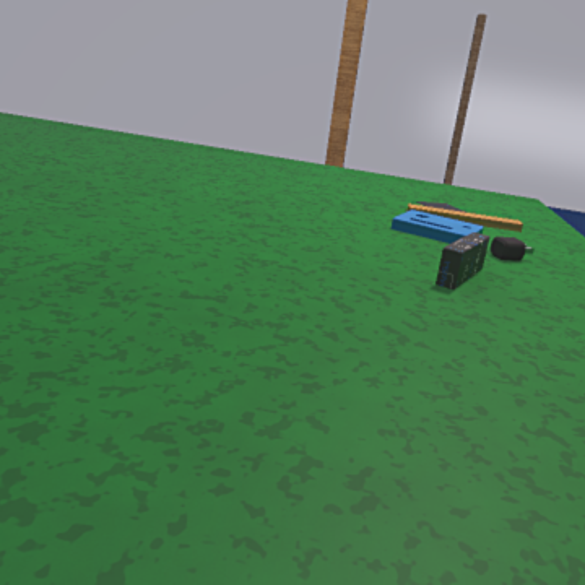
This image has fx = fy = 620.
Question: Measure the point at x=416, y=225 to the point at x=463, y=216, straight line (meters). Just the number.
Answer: 0.130

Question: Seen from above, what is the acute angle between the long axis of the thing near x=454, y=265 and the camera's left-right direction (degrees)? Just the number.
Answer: 58

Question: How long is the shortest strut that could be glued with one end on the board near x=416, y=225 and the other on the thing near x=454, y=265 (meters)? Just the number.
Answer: 0.074

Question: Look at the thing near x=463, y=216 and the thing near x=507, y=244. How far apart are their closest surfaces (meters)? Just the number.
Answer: 0.133

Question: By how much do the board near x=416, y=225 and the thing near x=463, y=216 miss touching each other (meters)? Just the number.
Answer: 0.030

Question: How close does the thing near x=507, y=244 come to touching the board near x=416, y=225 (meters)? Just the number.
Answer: 0.024

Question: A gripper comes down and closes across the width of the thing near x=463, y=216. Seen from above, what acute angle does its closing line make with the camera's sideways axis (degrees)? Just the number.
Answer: 87

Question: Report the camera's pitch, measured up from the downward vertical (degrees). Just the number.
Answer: 70

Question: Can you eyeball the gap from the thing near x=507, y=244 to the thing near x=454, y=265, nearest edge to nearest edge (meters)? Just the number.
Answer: 0.053

